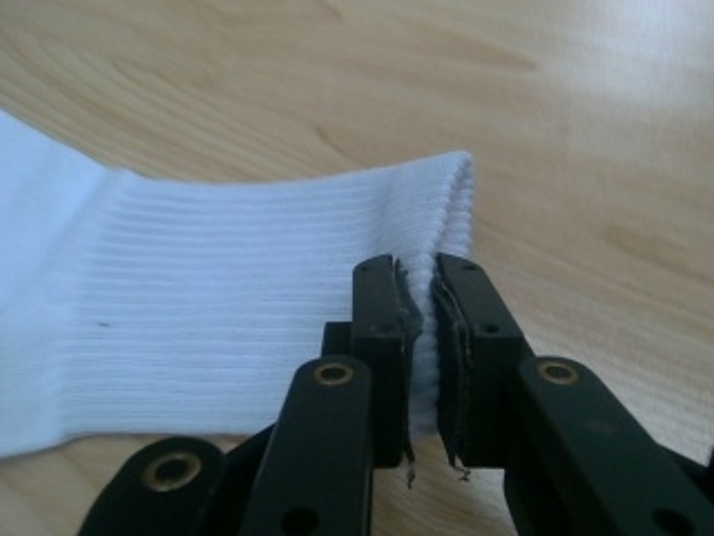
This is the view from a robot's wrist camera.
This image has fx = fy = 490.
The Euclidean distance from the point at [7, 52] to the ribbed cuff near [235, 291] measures 13.8 centimetres.
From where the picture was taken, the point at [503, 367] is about 7.4 centimetres away.
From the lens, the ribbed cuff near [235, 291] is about 13.4 centimetres away.
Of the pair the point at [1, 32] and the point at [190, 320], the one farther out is the point at [1, 32].
